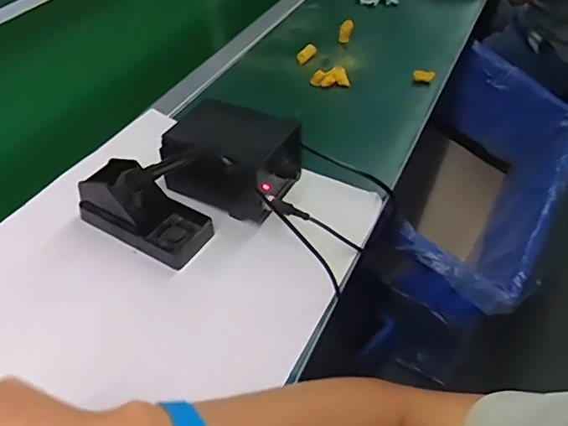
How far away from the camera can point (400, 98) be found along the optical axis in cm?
89.8

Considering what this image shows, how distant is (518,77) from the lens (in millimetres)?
1010

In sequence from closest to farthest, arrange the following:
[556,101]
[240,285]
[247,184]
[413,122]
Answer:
[247,184] < [240,285] < [413,122] < [556,101]

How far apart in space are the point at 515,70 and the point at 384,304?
0.533 metres

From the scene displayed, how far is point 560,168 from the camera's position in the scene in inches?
40.27

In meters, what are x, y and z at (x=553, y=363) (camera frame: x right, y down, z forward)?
(0.545, 0.305, 1.033)

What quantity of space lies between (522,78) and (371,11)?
0.334 metres

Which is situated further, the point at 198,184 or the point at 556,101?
the point at 556,101

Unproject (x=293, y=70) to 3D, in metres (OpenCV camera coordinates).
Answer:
(0.017, -0.247, 0.885)

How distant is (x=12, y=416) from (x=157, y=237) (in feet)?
1.069

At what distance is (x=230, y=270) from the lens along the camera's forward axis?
654 mm

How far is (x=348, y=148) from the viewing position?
37.00 inches

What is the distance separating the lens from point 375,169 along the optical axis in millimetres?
957

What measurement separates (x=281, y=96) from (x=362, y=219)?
35.2 cm

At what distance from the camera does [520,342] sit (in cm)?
102.7

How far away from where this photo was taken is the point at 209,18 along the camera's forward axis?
171.4 cm

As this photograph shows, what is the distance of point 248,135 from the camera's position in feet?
1.968

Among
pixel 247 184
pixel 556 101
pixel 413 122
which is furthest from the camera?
pixel 556 101

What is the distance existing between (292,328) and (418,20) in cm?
74.0

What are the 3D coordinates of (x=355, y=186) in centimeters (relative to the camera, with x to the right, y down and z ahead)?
(9.3, -3.4, 66.5)

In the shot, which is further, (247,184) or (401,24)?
(401,24)

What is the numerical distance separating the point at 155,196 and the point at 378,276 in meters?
0.592

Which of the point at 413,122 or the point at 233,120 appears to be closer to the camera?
the point at 233,120
